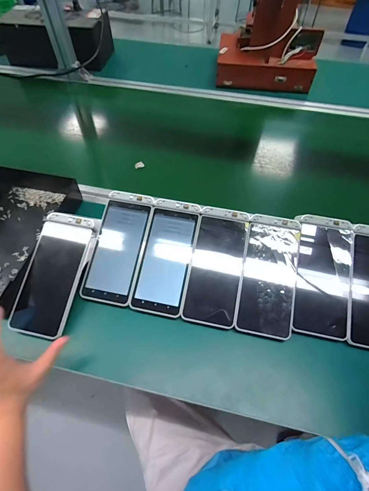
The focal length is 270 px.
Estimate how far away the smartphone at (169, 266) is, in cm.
43.9
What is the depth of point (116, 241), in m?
0.44
